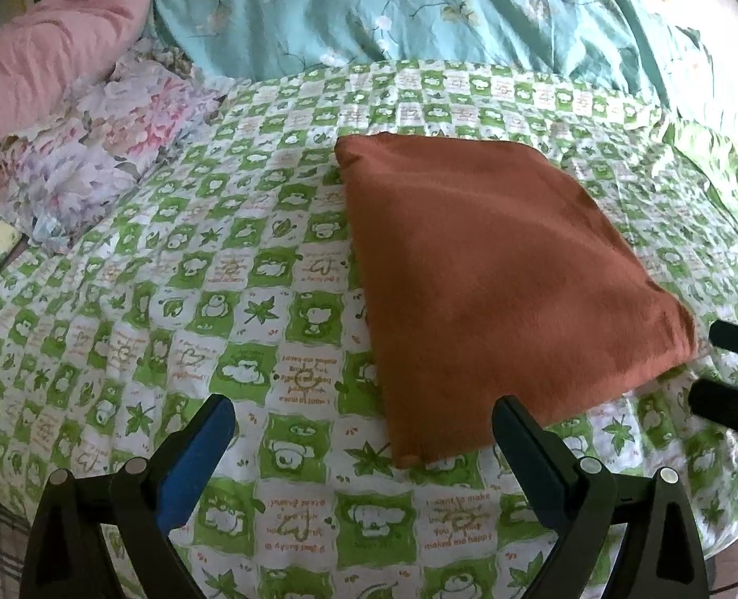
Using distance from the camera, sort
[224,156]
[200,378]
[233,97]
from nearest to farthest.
1. [200,378]
2. [224,156]
3. [233,97]

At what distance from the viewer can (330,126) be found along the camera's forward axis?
401 millimetres

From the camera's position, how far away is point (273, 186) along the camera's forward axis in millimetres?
334

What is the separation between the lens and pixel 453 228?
21.0 centimetres

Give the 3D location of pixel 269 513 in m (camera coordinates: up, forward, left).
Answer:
(-0.111, 0.135, 0.052)

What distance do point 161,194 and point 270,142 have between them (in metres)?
0.166

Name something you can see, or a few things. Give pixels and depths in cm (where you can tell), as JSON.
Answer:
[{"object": "green-and-white patterned bedspread", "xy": [212, 320], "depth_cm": 21.9}, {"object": "rust-brown cloth", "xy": [490, 289], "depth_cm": 17.9}, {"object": "turquoise flowered duvet", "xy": [422, 12]}, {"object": "pink quilt", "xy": [40, 60]}]

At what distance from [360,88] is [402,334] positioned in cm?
44.3

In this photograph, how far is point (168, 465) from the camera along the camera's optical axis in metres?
0.063

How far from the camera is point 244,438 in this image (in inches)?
6.35

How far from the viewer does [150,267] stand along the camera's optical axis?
26.3 centimetres

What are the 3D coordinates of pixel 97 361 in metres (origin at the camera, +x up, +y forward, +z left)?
(-0.051, 0.196, 0.229)

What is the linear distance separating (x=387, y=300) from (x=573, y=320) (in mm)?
115

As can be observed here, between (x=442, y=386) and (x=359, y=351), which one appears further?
(x=359, y=351)

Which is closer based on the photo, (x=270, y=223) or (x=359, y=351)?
(x=359, y=351)

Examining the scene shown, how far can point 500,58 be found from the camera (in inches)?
16.89

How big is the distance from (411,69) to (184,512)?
0.587m

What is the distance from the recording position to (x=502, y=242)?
0.663 feet
